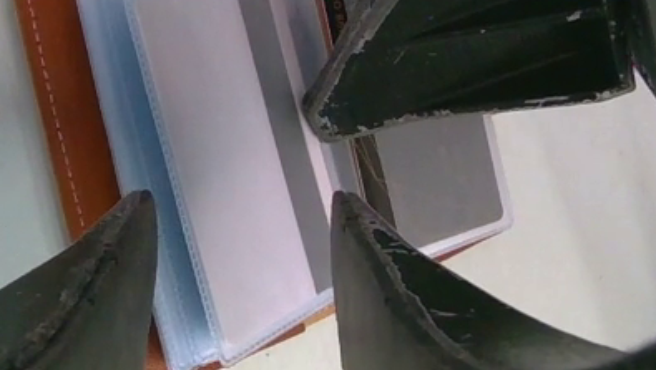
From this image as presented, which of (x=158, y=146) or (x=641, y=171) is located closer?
(x=158, y=146)

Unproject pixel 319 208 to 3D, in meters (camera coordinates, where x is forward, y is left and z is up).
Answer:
(0.202, 0.003, -0.006)

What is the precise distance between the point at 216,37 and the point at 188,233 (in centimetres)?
5.1

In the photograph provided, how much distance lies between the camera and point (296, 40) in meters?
0.201

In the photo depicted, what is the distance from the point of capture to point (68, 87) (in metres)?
0.163

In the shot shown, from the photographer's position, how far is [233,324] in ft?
0.584

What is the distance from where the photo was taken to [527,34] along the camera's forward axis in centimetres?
17.5

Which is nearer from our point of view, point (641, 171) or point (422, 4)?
point (422, 4)

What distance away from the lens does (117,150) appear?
16.5 cm

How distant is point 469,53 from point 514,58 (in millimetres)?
11

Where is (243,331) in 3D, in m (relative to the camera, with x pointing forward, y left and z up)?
(0.179, 0.021, -0.036)

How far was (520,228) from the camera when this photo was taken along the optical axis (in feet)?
0.917

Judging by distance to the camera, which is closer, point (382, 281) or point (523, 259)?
point (382, 281)

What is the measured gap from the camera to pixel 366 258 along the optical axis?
107mm

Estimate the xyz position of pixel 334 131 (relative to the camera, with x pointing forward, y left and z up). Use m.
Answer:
(0.198, -0.001, 0.015)

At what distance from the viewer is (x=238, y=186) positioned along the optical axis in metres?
0.184

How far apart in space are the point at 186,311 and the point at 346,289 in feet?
0.222

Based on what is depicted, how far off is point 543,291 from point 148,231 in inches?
7.78

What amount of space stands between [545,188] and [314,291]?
0.133 meters

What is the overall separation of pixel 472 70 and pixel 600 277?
163mm

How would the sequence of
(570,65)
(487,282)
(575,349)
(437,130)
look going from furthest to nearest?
(487,282) > (437,130) > (570,65) > (575,349)

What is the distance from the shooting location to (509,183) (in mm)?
278

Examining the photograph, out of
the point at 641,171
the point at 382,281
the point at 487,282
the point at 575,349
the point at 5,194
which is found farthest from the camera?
the point at 641,171
